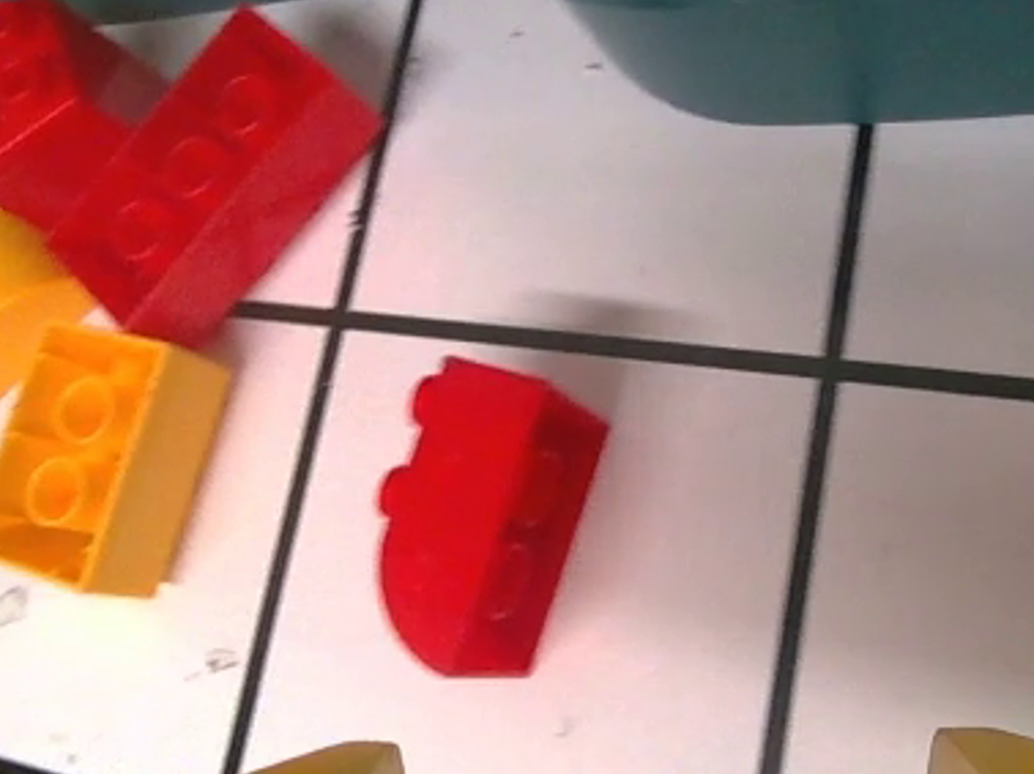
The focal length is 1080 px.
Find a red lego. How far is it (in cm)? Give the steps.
Pixel: (485, 501)
Opposite edges: (428, 666), (521, 377)
Size in pixels = sqrt((521 - 428)^2 + (666 - 377)^2) = 304 px
Physical size: about 4.6 cm
Distance from the camera = focal length * physical size / size in pixels = 1080 * 4.6 / 304 = 16.3 cm
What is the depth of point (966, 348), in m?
0.181
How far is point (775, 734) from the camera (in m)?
0.175
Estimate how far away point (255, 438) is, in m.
0.217
